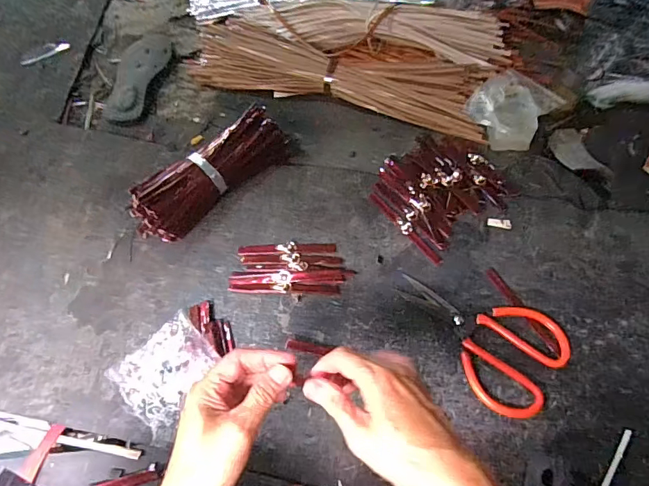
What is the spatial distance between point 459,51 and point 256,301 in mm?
562

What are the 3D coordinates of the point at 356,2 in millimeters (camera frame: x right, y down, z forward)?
(58, -434, 795)

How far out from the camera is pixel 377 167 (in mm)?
675

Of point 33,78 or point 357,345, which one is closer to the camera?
point 357,345

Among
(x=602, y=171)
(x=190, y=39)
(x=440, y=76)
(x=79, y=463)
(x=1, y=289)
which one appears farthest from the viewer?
(x=190, y=39)

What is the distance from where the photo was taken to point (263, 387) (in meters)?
0.366

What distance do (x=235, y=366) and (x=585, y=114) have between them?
0.703m

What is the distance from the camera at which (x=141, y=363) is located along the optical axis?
1.832 ft

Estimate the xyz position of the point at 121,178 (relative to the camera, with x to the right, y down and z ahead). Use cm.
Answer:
(-32.2, -10.3, 69.8)

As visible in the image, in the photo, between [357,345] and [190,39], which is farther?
[190,39]

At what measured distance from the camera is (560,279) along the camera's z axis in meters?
0.579

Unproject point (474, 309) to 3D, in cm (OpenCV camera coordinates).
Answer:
(19.5, 8.6, 57.1)

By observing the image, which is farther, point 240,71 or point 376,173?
point 240,71

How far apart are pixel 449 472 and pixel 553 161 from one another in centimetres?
54.7

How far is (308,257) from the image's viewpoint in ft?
2.019

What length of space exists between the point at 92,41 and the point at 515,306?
0.923m

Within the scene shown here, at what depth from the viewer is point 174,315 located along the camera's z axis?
0.593 metres

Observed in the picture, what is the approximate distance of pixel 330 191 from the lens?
26.05 inches

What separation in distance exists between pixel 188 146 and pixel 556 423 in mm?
666

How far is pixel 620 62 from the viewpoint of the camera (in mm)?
741

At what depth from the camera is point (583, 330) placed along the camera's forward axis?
0.551m

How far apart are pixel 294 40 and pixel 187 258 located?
1.454 ft

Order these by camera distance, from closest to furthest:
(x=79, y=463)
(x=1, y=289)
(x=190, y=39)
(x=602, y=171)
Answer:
(x=79, y=463), (x=1, y=289), (x=602, y=171), (x=190, y=39)
